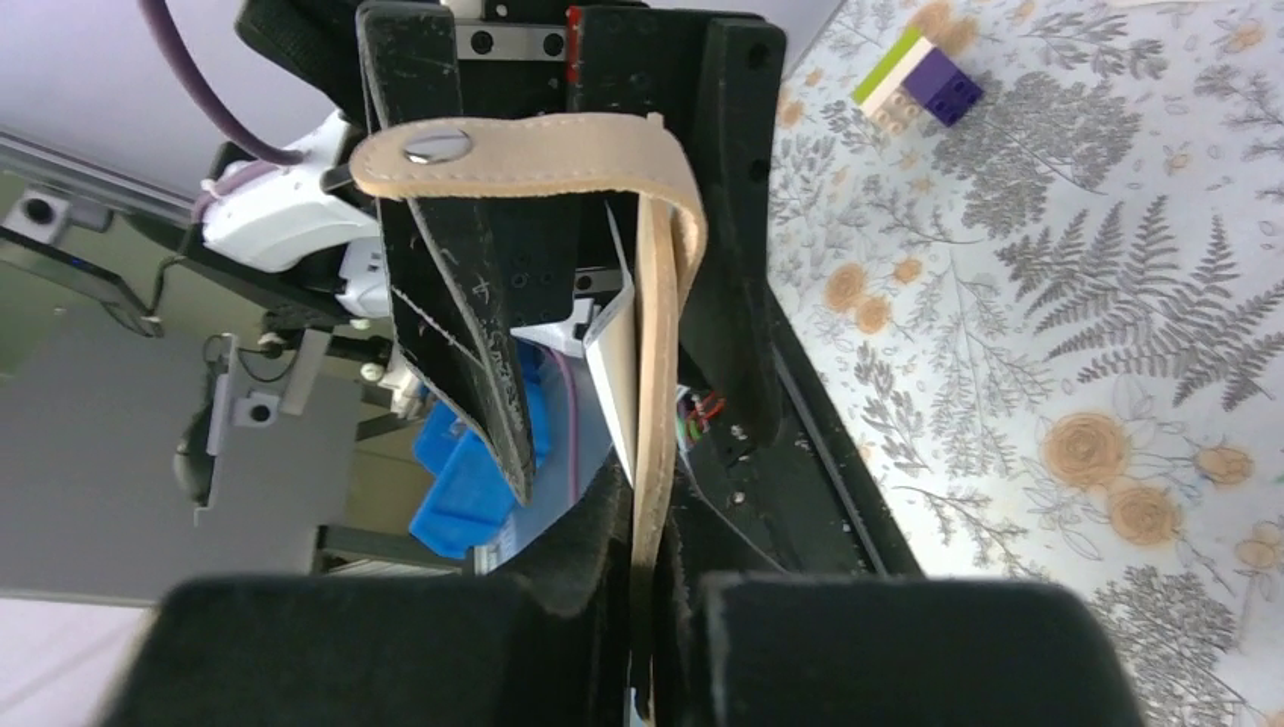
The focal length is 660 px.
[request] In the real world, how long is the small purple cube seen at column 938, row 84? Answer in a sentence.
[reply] Measured along its longest side, the small purple cube seen at column 938, row 84 is about 1.9 inches.
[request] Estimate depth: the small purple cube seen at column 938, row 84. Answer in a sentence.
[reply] From where the picture was taken, the small purple cube seen at column 938, row 84 is about 17.7 inches away.
